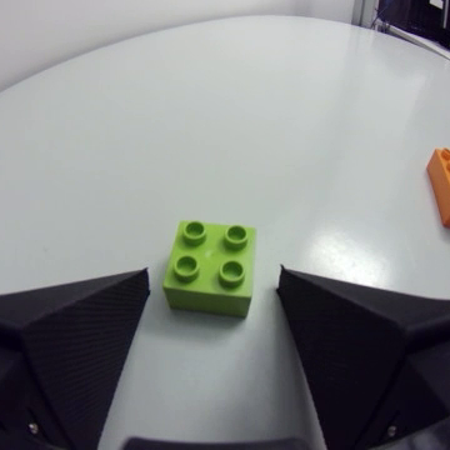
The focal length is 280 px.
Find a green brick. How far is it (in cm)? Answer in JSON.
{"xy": [206, 288], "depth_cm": 9.6}
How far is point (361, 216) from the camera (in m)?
0.141
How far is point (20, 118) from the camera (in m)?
0.239
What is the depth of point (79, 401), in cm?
6.1
